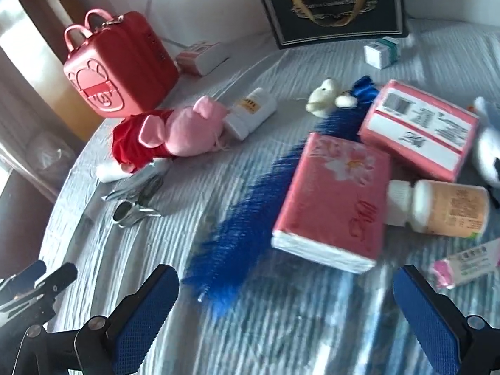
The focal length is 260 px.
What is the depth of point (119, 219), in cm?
35.1
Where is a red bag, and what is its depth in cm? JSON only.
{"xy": [122, 69], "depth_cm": 40.1}
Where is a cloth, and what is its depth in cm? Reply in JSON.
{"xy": [313, 363], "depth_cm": 20.4}
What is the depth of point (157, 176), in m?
0.378
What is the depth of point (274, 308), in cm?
24.4
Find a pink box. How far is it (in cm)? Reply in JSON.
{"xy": [332, 215], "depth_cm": 21.0}
